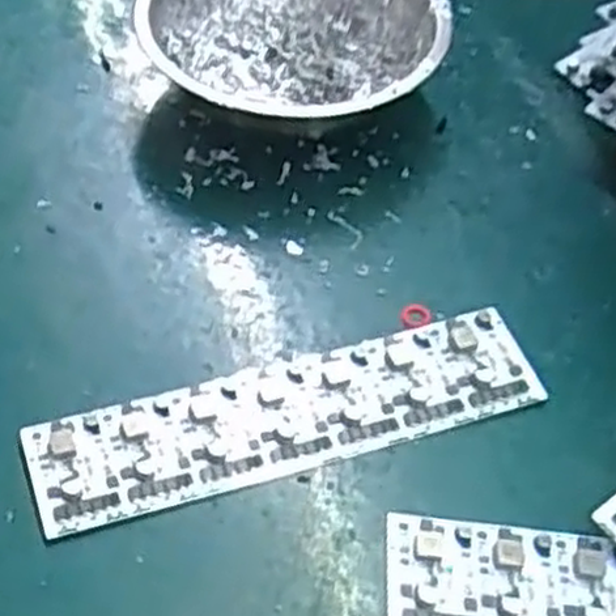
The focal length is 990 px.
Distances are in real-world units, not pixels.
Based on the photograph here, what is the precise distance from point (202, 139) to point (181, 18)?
58 millimetres

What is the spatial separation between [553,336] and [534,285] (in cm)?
2.6

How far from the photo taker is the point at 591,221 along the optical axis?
410mm

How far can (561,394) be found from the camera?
1.177ft

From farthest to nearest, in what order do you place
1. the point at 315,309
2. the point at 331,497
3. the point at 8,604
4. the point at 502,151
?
1. the point at 502,151
2. the point at 315,309
3. the point at 331,497
4. the point at 8,604

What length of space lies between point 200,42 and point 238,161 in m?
0.07

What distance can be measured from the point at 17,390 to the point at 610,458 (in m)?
0.20

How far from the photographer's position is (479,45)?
0.47 metres

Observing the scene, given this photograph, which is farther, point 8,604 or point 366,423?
point 366,423

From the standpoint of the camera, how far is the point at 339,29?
454mm

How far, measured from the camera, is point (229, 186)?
408 millimetres

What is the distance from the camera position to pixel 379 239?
39.5 cm

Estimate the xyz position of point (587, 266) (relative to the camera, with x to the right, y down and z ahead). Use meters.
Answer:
(0.105, -0.016, 0.394)

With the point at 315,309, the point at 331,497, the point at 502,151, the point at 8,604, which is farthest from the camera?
the point at 502,151

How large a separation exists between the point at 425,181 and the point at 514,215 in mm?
38

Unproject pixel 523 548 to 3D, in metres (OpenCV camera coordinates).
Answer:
(0.066, 0.075, 0.319)

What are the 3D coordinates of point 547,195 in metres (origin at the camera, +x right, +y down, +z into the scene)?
(0.096, -0.046, 0.418)

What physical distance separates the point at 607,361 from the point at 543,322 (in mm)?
26

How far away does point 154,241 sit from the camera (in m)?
0.38

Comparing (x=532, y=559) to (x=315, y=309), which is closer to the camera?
(x=532, y=559)

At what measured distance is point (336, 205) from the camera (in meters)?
0.41

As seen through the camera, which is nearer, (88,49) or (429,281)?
(429,281)

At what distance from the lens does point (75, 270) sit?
0.37 metres
